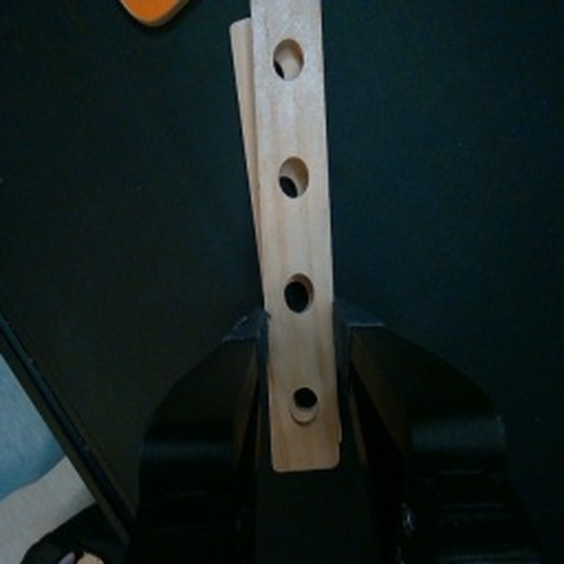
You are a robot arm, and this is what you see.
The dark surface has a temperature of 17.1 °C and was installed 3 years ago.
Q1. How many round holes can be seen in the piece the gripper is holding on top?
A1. There are four round holes visible.

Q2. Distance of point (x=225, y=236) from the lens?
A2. Around 0.159 m.

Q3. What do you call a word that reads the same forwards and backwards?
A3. A palindrome

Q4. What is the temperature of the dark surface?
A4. 17.1 °C

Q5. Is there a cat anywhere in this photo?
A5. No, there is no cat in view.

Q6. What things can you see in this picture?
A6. I can see a pale wooden strip with holes, another wooden piece behind it, black gripper fingers, part of an orange object and a dark surface.

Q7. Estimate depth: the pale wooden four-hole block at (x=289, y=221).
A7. Around 0.135 m.

